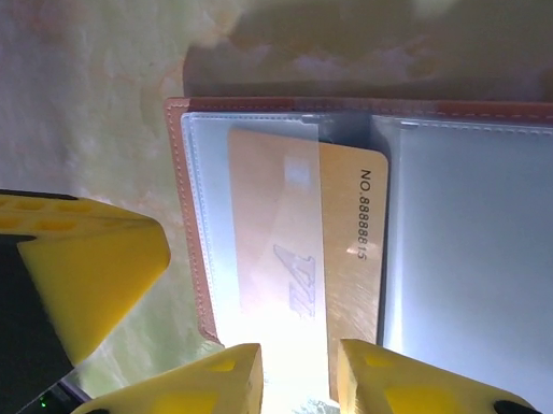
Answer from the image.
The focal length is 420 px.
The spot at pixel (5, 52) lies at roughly 24 cm from the camera.
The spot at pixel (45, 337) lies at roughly 10 cm from the camera.
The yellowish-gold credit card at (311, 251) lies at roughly 12 cm from the camera.
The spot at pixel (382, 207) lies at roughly 10 cm from the camera.
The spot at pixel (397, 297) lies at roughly 11 cm from the camera.
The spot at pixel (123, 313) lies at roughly 12 cm from the camera.
